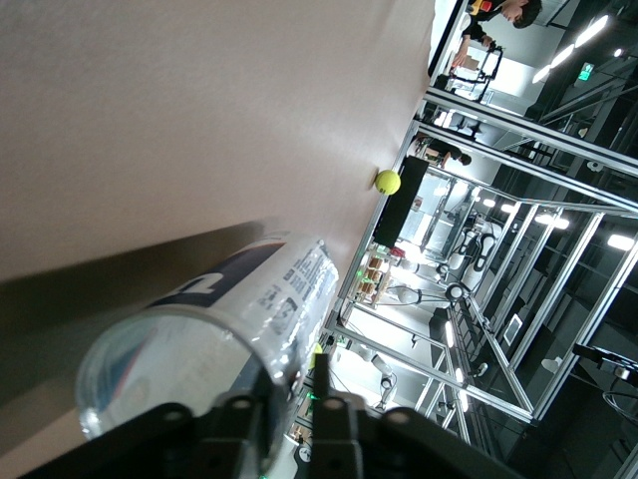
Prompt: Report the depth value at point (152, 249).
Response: 180 mm

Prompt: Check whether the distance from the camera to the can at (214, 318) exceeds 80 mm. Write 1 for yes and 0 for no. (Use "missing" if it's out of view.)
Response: 1

